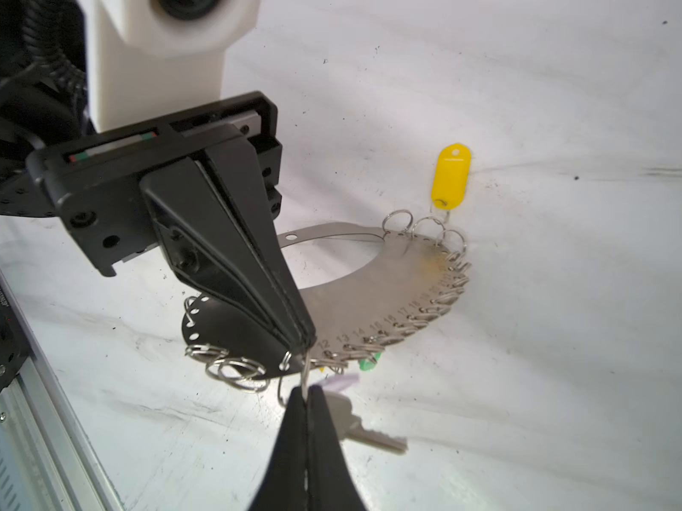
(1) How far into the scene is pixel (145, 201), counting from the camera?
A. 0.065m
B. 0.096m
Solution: B.
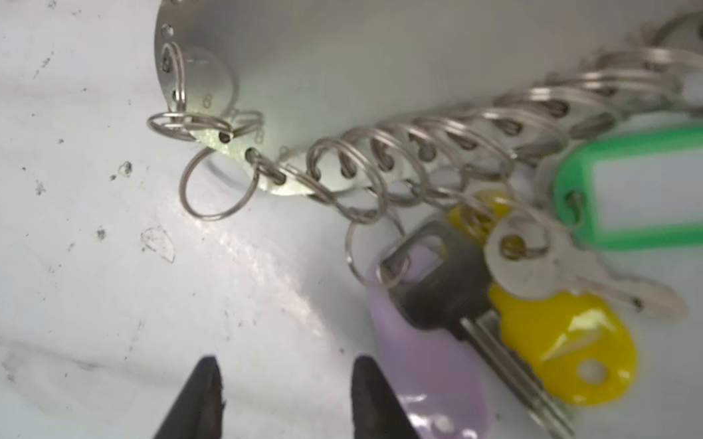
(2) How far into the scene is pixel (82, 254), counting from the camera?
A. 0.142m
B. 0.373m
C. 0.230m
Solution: A.
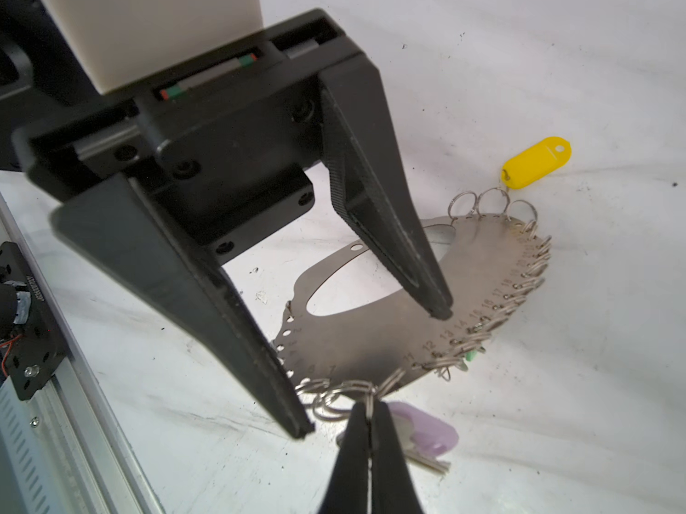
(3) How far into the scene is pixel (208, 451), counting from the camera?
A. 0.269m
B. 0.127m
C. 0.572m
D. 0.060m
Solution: A.
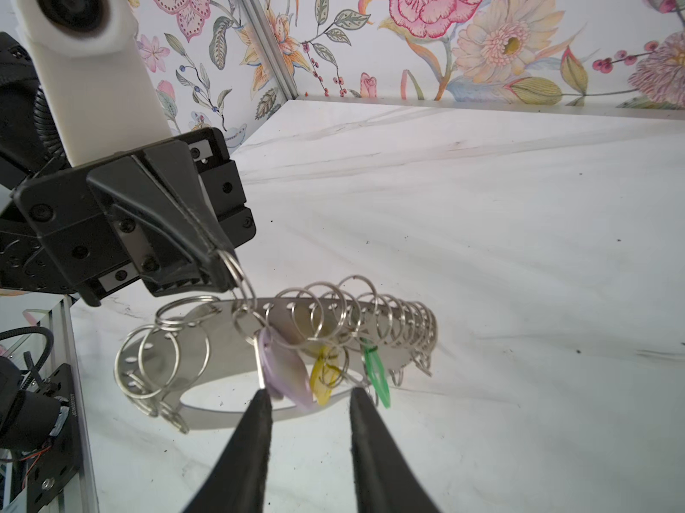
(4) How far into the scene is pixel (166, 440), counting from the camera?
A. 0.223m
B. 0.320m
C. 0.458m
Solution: B.
